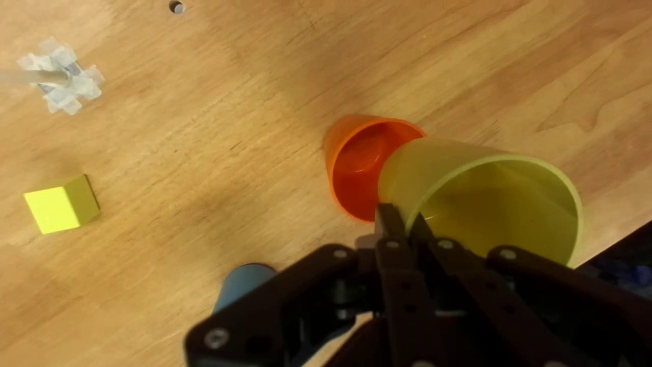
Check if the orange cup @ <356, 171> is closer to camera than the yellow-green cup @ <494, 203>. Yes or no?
no
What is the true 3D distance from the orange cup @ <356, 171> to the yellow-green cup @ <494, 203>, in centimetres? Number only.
15.5
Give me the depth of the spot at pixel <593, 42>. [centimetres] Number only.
34.4
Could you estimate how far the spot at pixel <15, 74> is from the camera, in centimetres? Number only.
22.2
